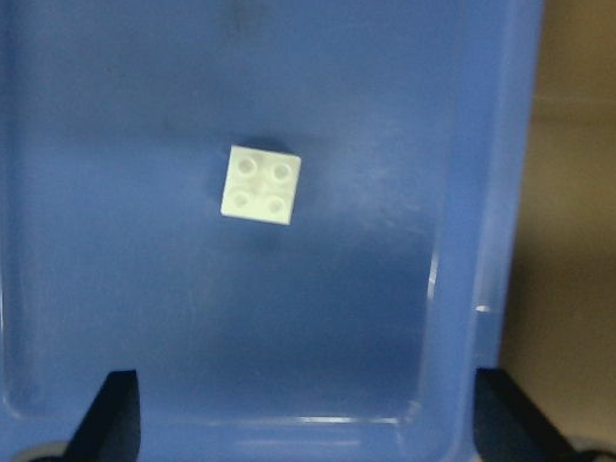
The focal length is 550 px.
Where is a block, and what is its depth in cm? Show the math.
Position in the image: (261, 177)
Endpoints: (226, 180), (295, 191)
Size in the image = sqrt((295 - 226)**2 + (191 - 180)**2) = 70 px
Real size ~ 3.1 cm
Distance = focal length * real size / size in the image = 550 * 3.1 / 70 = 24.4 cm
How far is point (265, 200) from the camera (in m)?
0.241
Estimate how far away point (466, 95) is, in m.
0.257
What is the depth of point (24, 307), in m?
0.265
